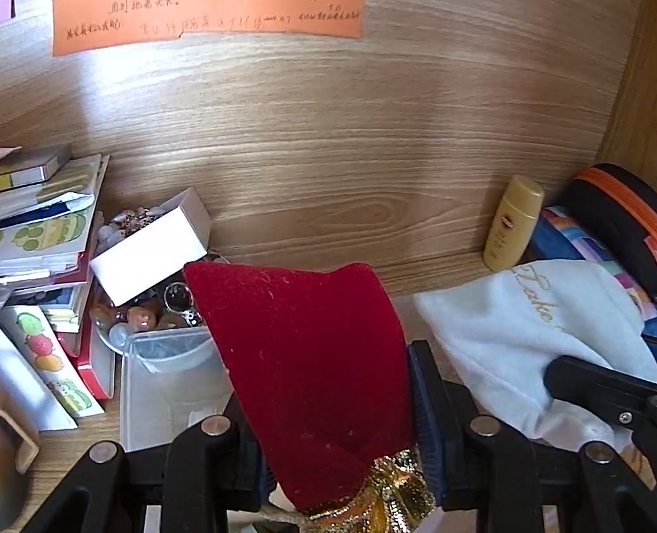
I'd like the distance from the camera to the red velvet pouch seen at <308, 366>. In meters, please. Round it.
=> ~0.09 m
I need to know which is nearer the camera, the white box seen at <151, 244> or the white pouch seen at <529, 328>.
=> The white pouch
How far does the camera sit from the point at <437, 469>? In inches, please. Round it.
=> ~3 in
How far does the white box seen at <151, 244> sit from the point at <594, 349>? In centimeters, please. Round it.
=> ~23 cm
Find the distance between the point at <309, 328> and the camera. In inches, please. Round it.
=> ~4 in
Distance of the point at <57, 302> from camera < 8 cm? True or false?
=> False
